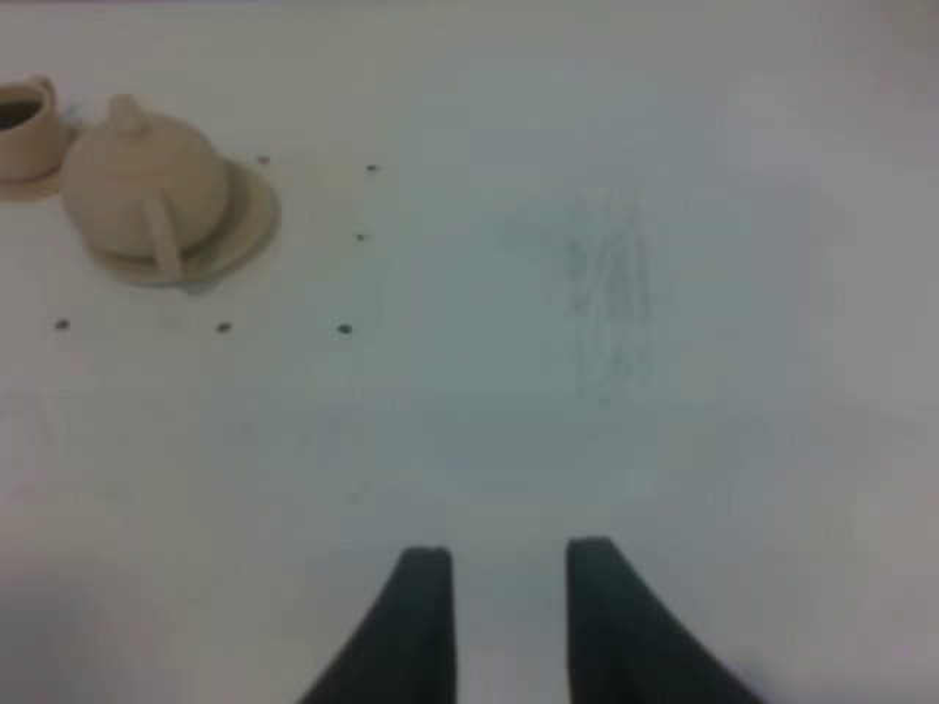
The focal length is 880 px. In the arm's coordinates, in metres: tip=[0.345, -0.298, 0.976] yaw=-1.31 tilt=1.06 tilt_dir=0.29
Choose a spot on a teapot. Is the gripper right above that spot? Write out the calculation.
Teapot: at (145, 182)
Spot straight below the gripper: below the picture
Error right in the picture ~ -0.179 m
Error up in the picture ~ 0.309 m
Picture right, in the arm's axes = (cos(yaw), sin(yaw)) = (cos(-1.31), sin(-1.31)) = (0.258, -0.966)
Picture up, in the arm's axes = (-sin(yaw), cos(yaw)) = (0.966, 0.258)
Move = error right * picture right + error up * picture up = -0.179 * (0.258, -0.966) + 0.309 * (0.966, 0.258) = (0.252, 0.253) m
New position = tip + move = (0.345, -0.298) + (0.252, 0.253) = (0.597, -0.045) m
Distance to move = sqrt(0.252**2 + 0.253**2) = 0.357 m
Lined up (within 0.02 m)? 0.357 >= 0.02, so no
